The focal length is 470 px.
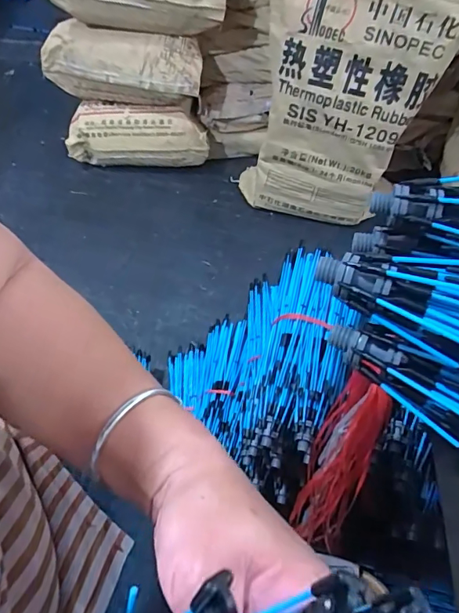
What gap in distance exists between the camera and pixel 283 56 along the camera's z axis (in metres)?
1.16

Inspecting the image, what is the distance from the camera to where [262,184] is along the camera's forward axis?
1.48m

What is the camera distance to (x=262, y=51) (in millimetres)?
1513

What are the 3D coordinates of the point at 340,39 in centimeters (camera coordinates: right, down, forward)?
(26.1, -62.9, 107.1)

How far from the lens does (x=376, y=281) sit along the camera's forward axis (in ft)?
0.74

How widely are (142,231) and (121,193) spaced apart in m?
0.20

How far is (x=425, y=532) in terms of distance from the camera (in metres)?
0.68

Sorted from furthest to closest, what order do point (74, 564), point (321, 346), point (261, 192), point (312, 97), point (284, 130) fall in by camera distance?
point (261, 192), point (284, 130), point (312, 97), point (321, 346), point (74, 564)

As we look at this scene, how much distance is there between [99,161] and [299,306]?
1.27 meters

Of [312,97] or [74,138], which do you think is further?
[74,138]

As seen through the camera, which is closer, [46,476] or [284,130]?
[46,476]

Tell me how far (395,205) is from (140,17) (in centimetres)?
137.2

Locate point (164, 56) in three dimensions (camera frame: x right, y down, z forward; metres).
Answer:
(-0.207, -0.805, 1.435)

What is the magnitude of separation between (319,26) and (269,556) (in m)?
1.19

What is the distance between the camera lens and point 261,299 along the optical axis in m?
0.87

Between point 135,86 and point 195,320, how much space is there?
2.686ft

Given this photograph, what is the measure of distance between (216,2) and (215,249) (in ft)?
2.33

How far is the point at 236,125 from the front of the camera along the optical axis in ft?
5.59

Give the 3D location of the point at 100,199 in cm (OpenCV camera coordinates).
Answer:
(-48.3, -40.2, 169.8)

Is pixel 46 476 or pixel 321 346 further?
pixel 321 346

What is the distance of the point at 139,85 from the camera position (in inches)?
58.04

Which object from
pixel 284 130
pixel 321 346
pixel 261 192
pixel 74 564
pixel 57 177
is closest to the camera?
pixel 74 564

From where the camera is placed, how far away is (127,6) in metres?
1.29
